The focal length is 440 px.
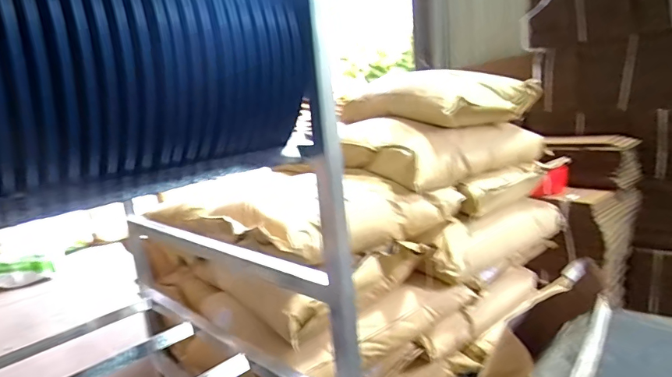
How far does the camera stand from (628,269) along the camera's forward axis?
166.7 centimetres

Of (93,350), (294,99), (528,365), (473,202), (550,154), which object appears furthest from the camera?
(93,350)

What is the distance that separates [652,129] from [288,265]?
1562 mm

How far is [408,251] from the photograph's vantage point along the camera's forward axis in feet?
3.73

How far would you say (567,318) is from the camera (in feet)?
3.31

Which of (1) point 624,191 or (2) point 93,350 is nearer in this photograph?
(1) point 624,191

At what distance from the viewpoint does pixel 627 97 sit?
63.79 inches

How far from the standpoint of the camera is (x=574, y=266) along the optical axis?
970mm

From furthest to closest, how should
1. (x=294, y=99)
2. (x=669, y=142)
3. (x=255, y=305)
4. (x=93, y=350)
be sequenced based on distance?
1. (x=93, y=350)
2. (x=669, y=142)
3. (x=255, y=305)
4. (x=294, y=99)

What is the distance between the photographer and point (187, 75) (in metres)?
0.62

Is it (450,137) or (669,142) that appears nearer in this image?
(450,137)

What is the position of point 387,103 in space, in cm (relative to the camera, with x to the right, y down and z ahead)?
(16.7, -27.9, 144.4)

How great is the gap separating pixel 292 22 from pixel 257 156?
173mm

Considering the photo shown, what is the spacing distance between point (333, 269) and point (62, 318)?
6.755 ft

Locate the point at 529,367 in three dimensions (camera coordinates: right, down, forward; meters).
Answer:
(0.317, 0.293, 0.722)

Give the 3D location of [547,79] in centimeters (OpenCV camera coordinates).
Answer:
(90.8, -47.0, 189.3)

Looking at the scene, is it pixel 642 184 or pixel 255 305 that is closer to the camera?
pixel 255 305

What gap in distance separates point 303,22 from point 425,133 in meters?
0.78

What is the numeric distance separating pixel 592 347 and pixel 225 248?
69.7 cm

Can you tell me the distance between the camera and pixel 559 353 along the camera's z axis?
2.771 ft

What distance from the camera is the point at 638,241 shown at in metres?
1.74

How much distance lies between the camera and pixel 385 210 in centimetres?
119.7

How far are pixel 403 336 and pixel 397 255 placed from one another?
0.742 feet
